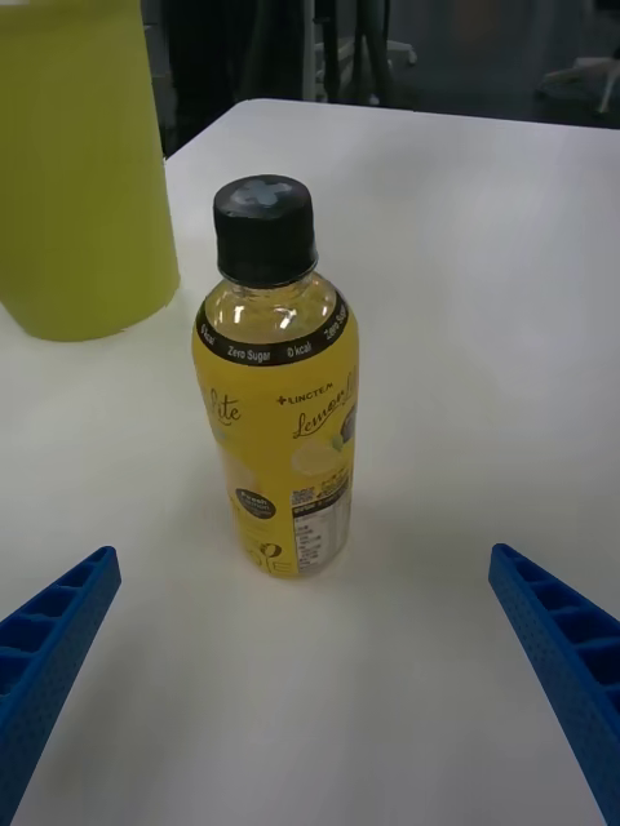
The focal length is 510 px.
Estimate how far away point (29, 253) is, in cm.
36.2
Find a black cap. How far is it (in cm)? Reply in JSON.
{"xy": [258, 230], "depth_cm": 14.5}
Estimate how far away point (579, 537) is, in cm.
29.6
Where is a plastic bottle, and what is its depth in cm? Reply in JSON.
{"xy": [277, 363], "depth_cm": 16.6}
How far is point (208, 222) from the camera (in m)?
0.560
